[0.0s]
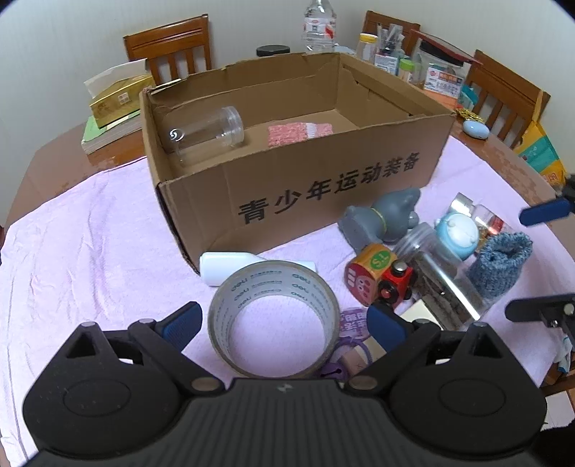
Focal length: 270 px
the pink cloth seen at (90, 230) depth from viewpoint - 25.8 centimeters
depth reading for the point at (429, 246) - 19.5 centimeters
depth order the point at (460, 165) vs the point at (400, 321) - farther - The point at (460, 165)
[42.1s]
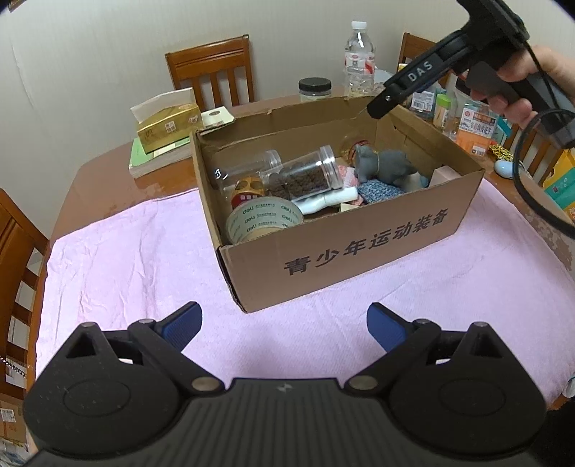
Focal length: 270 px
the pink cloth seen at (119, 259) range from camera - 31.9 centimeters
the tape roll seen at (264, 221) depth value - 32.5 centimeters
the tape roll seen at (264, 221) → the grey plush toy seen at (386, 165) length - 16.4 centimeters
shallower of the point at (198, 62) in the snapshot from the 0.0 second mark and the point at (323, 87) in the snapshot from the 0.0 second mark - The point at (323, 87) in the snapshot from the 0.0 second mark
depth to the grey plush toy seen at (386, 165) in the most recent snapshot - 29.7 centimeters
